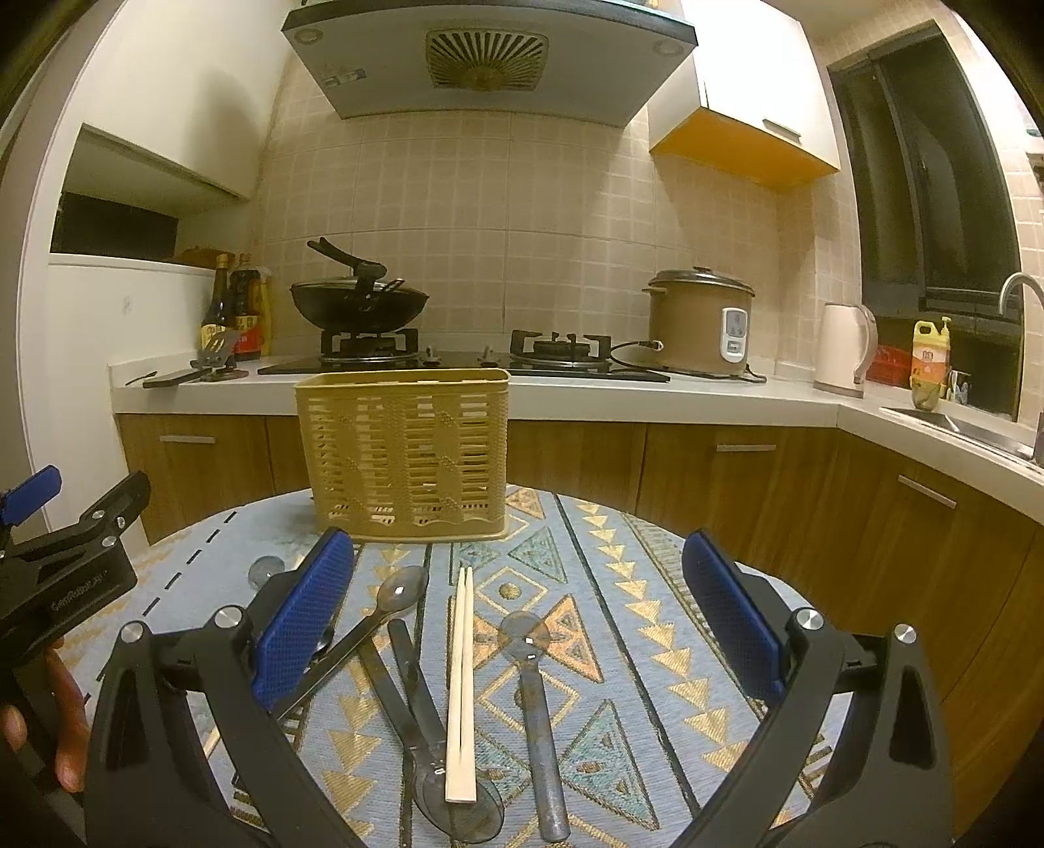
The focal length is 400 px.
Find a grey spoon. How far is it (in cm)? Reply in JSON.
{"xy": [536, 692], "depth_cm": 19.5}
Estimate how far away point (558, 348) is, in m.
0.83
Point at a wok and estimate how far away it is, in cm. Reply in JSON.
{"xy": [359, 307], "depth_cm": 70.2}
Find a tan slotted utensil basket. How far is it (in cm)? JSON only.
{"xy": [406, 454], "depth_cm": 32.8}
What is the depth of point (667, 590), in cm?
28.4
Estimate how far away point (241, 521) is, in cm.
34.9
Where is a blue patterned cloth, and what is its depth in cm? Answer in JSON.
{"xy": [653, 653], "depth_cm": 22.1}
